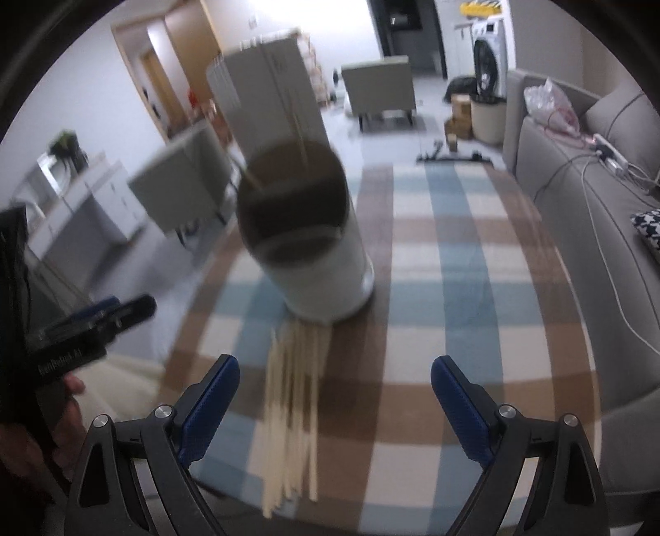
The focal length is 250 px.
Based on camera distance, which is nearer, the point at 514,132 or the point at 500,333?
the point at 500,333

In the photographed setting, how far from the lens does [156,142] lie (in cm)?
171.5

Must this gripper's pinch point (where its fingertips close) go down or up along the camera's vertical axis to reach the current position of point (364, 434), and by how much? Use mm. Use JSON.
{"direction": "down", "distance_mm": 105}

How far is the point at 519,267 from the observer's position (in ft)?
0.894

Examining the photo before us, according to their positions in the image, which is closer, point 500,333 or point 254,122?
point 500,333

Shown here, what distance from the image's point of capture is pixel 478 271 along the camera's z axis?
28.7 centimetres

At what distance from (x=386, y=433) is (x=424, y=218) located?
30.0cm

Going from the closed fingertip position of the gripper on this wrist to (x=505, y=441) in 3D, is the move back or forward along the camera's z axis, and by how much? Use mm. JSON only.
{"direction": "back", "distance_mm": 77}

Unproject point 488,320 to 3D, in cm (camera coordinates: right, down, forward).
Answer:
(17.0, 3.7, 24.8)

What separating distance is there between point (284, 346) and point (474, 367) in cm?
21.4

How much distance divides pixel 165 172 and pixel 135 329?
2.301 feet

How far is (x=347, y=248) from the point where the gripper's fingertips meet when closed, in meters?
0.120

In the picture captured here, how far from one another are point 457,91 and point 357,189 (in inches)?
76.98

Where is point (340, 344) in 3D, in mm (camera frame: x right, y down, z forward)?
(5, 64, 278)

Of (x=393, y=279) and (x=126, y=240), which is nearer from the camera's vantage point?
(x=393, y=279)

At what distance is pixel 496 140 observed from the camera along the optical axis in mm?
1056

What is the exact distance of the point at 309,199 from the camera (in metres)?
0.232

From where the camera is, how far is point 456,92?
144.1 centimetres

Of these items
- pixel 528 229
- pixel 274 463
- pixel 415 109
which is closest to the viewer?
pixel 274 463

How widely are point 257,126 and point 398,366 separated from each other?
0.938 m

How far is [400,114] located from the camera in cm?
156.6

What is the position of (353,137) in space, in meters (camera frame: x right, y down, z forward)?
(0.107, -0.974, 1.446)

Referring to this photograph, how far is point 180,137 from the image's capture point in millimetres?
939

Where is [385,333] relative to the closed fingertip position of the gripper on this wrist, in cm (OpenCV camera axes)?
(5.2, 1.4, 14.4)

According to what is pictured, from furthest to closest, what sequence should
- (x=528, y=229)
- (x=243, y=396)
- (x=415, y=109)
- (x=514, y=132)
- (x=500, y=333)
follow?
(x=415, y=109), (x=514, y=132), (x=528, y=229), (x=243, y=396), (x=500, y=333)

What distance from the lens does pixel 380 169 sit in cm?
47.3

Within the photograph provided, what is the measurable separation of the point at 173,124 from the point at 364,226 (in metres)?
2.724
